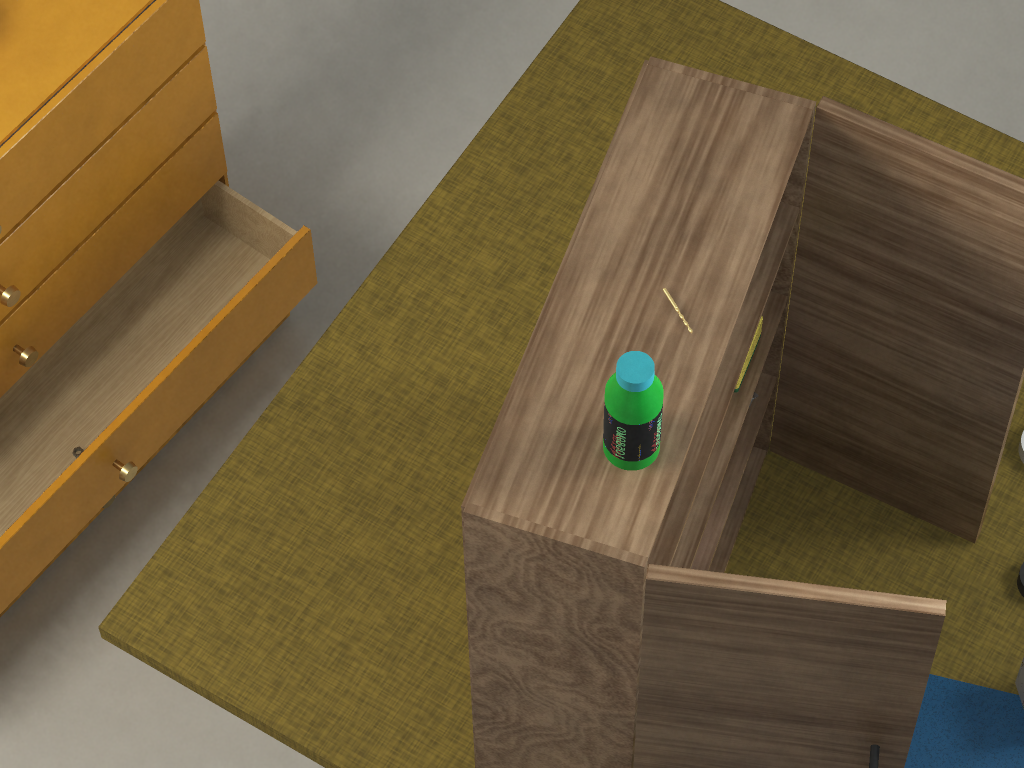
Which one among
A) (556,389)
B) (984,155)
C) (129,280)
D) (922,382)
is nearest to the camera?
(556,389)

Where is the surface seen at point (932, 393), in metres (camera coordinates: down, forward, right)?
(0.009, 2.748, 0.410)

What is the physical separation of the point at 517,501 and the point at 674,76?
0.450 metres

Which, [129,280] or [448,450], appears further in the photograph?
[129,280]

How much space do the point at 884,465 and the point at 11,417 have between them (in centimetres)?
134.9

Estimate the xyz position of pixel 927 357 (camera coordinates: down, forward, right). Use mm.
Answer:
(-25, 2702, 399)

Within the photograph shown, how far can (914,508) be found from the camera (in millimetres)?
2939

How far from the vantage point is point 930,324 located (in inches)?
104.53

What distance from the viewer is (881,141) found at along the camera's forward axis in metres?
2.468

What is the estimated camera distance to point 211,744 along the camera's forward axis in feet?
12.014

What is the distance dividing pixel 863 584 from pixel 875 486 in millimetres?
106

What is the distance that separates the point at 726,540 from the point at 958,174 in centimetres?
61.5

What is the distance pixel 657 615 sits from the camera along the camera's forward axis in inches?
90.08

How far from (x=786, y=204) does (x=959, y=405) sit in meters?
0.295

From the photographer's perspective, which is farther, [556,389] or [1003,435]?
[1003,435]

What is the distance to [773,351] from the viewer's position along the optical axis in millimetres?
2821

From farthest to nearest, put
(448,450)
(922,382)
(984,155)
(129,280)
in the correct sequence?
(129,280)
(984,155)
(448,450)
(922,382)

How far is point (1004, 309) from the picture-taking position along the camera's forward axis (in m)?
2.576

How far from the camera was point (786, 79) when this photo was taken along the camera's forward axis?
10.676ft

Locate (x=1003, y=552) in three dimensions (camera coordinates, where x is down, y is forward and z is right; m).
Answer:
(0.175, 2.933, 0.512)

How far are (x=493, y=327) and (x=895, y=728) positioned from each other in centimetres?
84.0

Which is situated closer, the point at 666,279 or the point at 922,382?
the point at 666,279

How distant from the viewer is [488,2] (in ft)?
14.087
